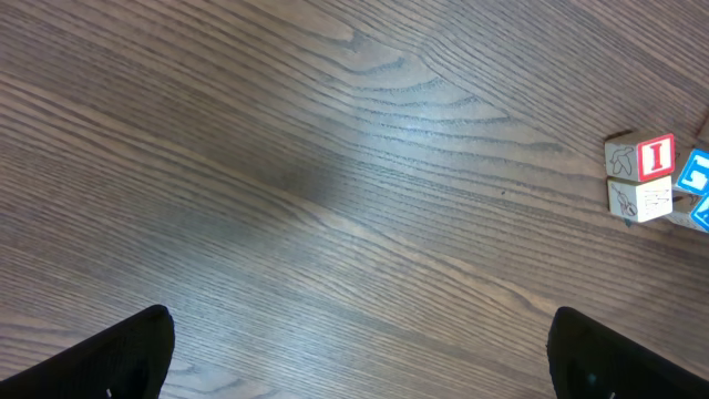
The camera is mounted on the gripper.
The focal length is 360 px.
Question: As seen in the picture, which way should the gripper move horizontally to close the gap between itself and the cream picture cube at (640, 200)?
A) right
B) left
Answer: A) right

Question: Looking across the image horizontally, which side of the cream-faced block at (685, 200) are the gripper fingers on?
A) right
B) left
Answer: B) left

